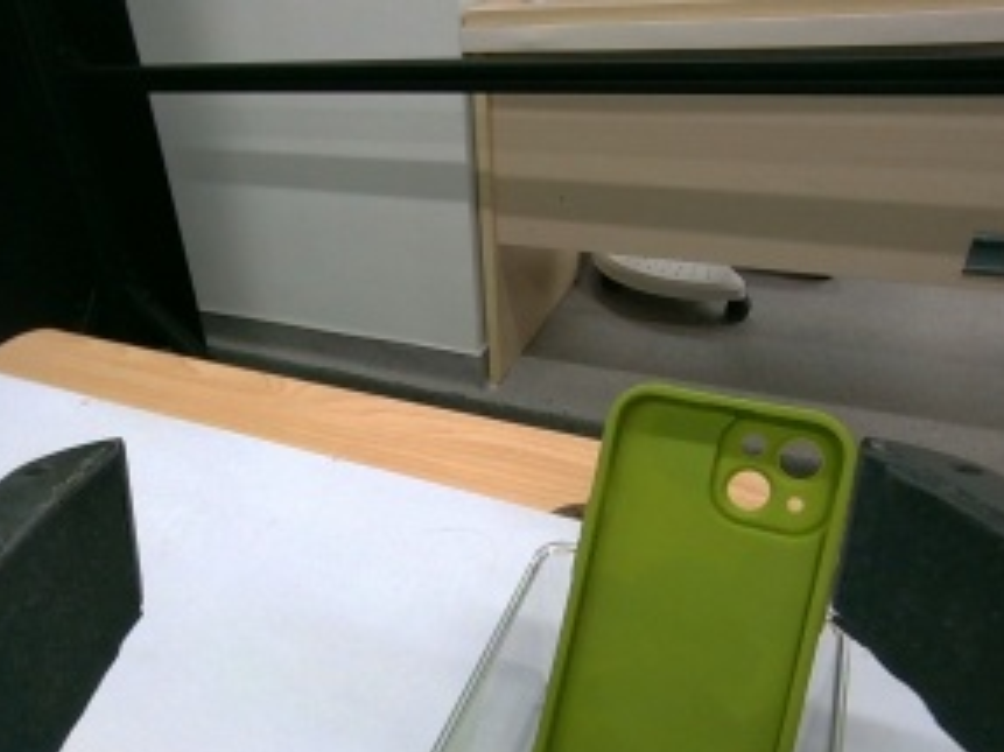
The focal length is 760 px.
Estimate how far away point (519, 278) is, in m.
1.658
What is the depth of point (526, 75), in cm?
98.4
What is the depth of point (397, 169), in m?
1.483
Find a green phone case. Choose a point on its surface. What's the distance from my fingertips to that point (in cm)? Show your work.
Where the fingertips would meet: pixel (478, 462), depth ≈ 11.2 cm
Green phone case: pixel (715, 515), depth ≈ 24.8 cm
Forward = object depth − fingertip depth = 24.8 − 11.2 = 13.6 cm
Right of the fingertips ≈ 8.8 cm
Down from the fingertips ≈ 2.5 cm
Total distance = √(forward² + right² + down²) = √(13.6² + 8.8² + 2.5²) = 16.4 cm
